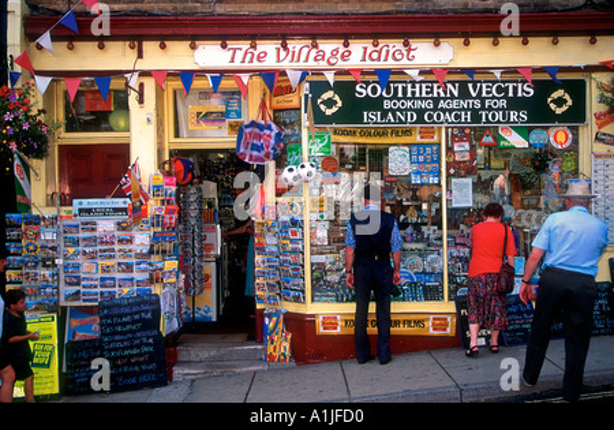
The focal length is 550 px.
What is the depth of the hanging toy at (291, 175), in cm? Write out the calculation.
Edge pixels: (290, 165), (290, 187)
Actual size ~ 30.4 cm
Size in pixels = 187 - 165 = 22 px
Distance from the camera = focal length * actual size / size in pixels = 550 * 30.4 / 22 = 760.0 cm
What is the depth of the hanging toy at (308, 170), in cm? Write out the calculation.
Edge pixels: (307, 161), (307, 181)
Actual size ~ 27.5 cm
Size in pixels = 181 - 161 = 20 px
Distance from the camera = focal length * actual size / size in pixels = 550 * 27.5 / 20 = 756.2 cm
